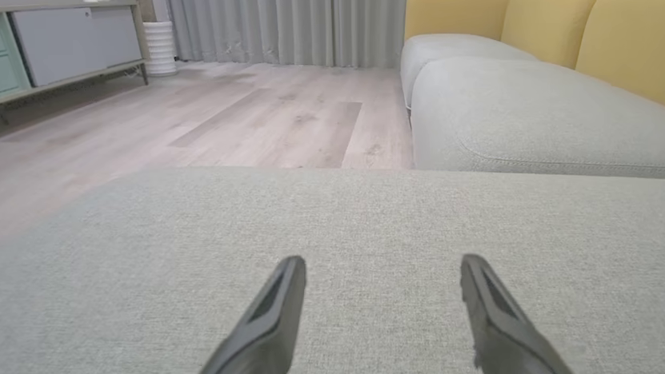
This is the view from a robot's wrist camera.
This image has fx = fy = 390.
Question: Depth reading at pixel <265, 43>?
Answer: About 369.3 cm

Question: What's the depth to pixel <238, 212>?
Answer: About 34.1 cm

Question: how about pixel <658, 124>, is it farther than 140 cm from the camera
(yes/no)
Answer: No

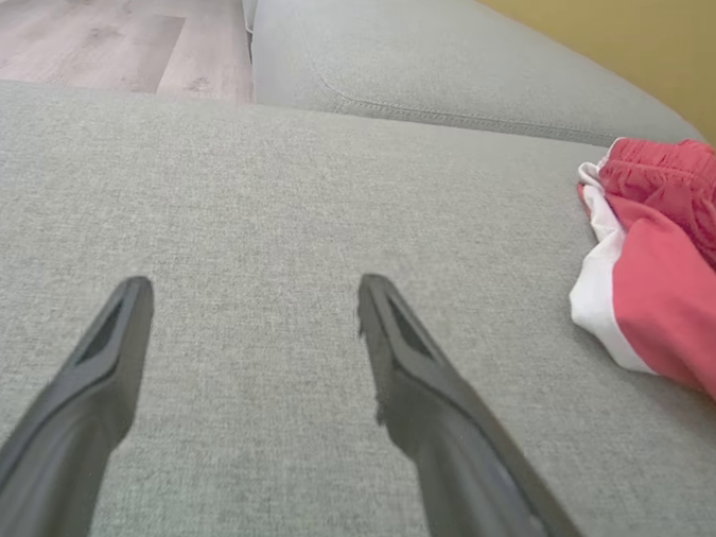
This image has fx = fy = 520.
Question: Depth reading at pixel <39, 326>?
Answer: About 16.6 cm

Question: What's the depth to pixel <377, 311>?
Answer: About 9.9 cm

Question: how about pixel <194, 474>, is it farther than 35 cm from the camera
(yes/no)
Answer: No

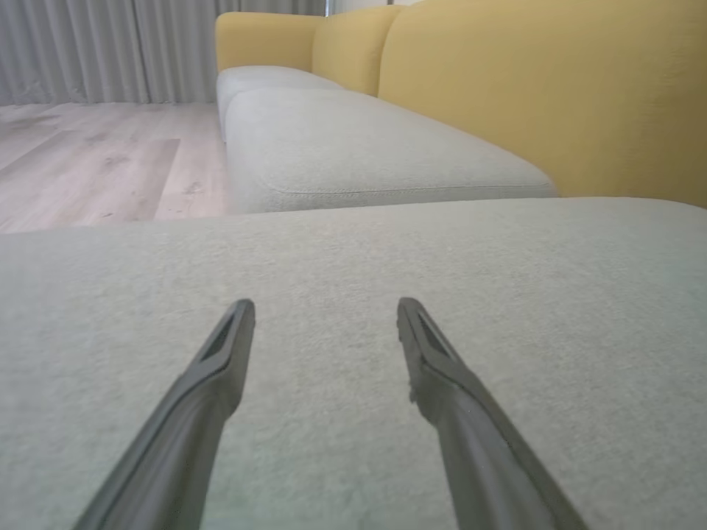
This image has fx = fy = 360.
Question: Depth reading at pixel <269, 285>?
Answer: About 22.0 cm

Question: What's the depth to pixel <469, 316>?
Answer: About 21.0 cm

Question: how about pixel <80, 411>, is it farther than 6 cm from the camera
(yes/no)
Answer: Yes

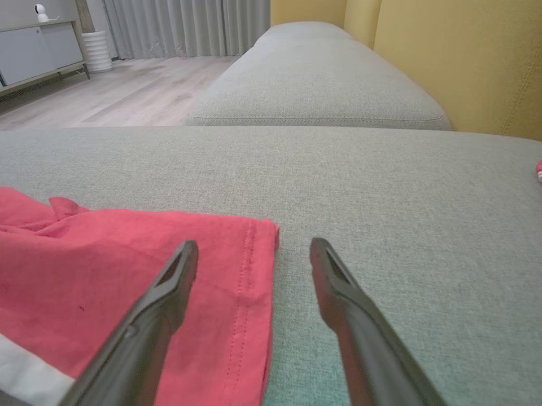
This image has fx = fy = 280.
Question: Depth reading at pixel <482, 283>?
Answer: About 16.7 cm

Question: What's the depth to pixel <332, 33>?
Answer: About 154.3 cm

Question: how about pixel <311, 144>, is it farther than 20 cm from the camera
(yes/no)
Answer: Yes

